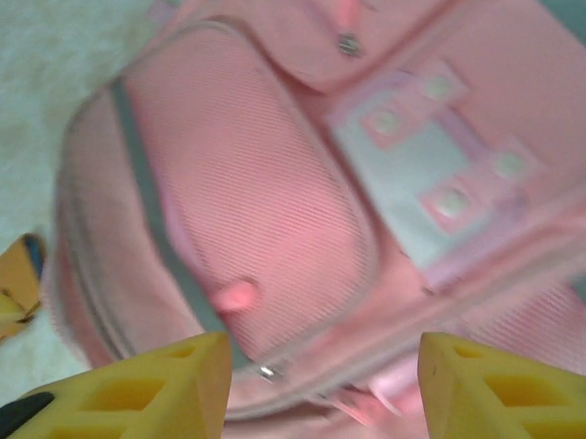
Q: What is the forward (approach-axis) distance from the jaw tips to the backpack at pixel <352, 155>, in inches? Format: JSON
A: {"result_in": 6.0}
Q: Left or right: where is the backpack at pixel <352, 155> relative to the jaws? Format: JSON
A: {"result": "right"}
